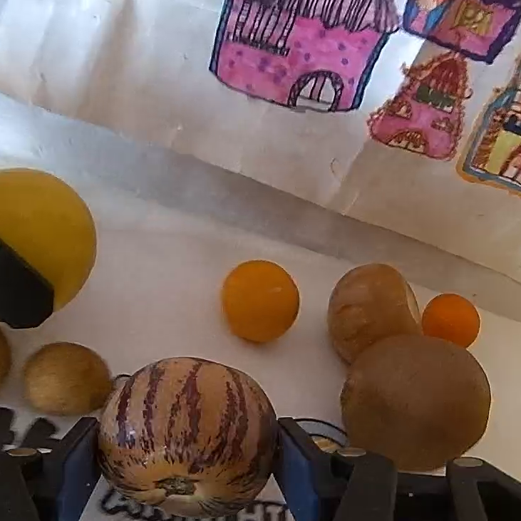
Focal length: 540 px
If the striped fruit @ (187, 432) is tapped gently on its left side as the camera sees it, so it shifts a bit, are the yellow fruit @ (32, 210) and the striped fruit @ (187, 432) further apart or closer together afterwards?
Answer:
Further apart.
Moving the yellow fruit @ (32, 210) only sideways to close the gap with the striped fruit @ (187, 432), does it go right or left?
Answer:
Right.
